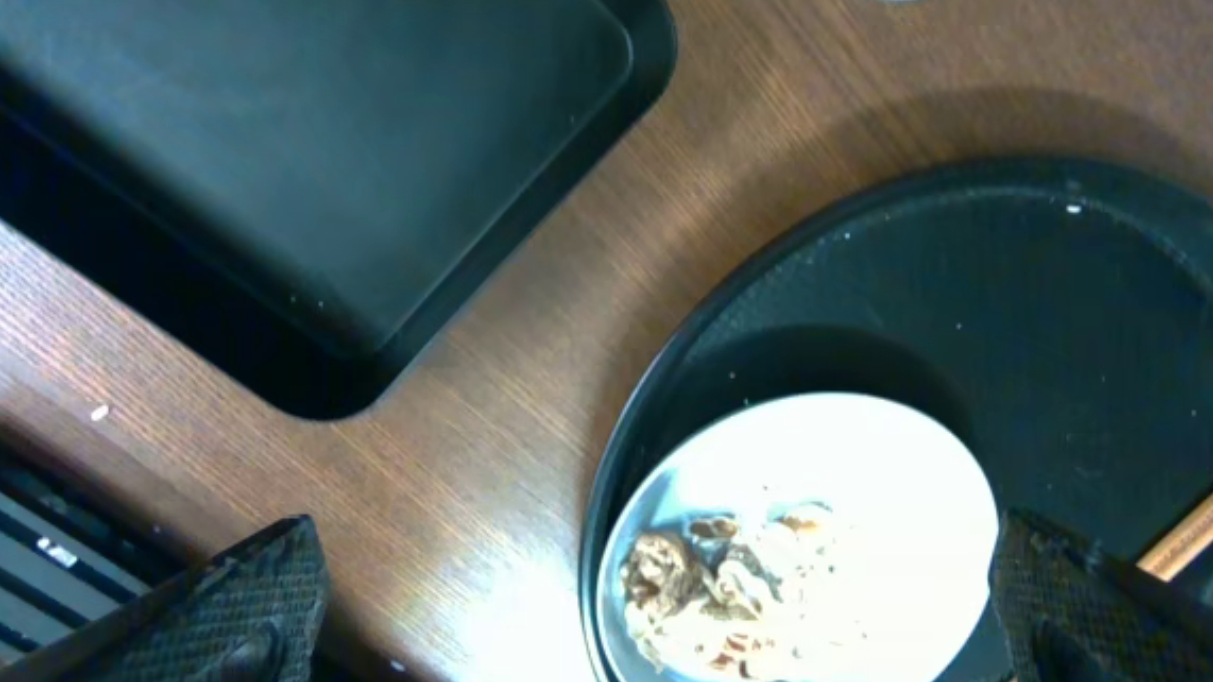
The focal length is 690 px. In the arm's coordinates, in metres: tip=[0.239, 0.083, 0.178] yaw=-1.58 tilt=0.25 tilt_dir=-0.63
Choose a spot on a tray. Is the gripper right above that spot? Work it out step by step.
Tray: at (306, 105)
Spot straight below the gripper: (593, 272)
Error right in the image ≈ -0.101 m
Error up in the image ≈ 0.064 m
Image right, in the arm's axes = (cos(yaw), sin(yaw)) = (cos(-1.58), sin(-1.58)) = (-0.009, -1.000)
Image up, in the arm's axes = (-sin(yaw), cos(yaw)) = (1.000, -0.009)
Move = error right · image right + error up · image up = -0.101 · (-0.009, -1.000) + 0.064 · (1.000, -0.009) = (0.065, 0.100) m
Target = tip + move = (0.239, 0.083) + (0.065, 0.100) = (0.304, 0.183) m
Length of the move = √(0.065² + 0.100²) = 0.119 m
Lined up (within 0.02 m)? 0.119 ≥ 0.02, so no
